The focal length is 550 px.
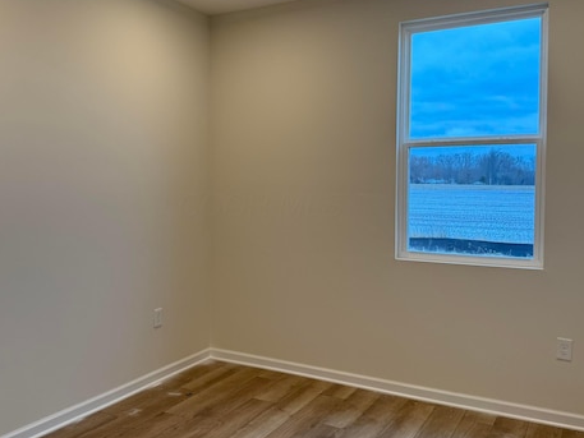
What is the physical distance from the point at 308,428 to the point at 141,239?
60.1 inches

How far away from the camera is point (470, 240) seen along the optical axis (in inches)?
134

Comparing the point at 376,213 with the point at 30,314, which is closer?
the point at 30,314

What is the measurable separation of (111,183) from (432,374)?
89.6 inches

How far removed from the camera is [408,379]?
139 inches

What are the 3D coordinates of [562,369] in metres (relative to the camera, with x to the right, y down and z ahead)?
(1.48, 0.83, 3.14)

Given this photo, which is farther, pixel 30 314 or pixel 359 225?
pixel 359 225

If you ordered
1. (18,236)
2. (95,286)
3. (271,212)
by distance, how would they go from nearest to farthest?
(18,236) → (95,286) → (271,212)

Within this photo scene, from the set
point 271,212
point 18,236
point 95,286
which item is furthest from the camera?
point 271,212

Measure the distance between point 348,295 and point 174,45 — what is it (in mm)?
2066

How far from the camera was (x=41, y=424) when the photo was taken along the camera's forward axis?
113 inches

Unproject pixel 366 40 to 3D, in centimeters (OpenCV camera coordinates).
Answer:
(47, -114, 352)

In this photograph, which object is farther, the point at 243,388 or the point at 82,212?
the point at 243,388

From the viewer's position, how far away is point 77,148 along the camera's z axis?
118 inches

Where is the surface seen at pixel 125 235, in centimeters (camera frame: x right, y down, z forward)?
(-103, 10, 336)

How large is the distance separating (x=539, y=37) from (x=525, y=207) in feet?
3.15

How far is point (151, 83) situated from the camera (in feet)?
11.5

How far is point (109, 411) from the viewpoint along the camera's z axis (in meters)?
3.19

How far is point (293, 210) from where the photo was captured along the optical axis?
384 centimetres

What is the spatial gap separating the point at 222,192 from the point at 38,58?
5.53 feet

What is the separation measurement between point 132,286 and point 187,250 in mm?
584

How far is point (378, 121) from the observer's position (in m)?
3.51

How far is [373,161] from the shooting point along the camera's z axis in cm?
355
